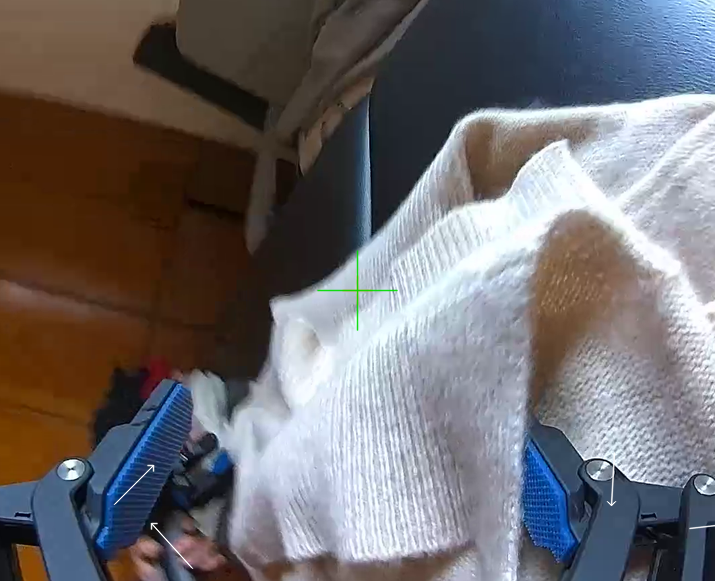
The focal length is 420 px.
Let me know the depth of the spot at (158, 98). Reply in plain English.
About 130.5cm.
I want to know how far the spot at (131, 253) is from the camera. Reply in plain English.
Around 124.7cm.
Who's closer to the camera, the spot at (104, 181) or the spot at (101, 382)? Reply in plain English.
Going with the spot at (101, 382).
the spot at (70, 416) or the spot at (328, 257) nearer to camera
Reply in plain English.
The spot at (328, 257) is closer.
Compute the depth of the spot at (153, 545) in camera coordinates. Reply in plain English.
That's 32.9cm.
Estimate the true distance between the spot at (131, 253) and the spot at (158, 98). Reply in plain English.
My estimate is 59.9cm.
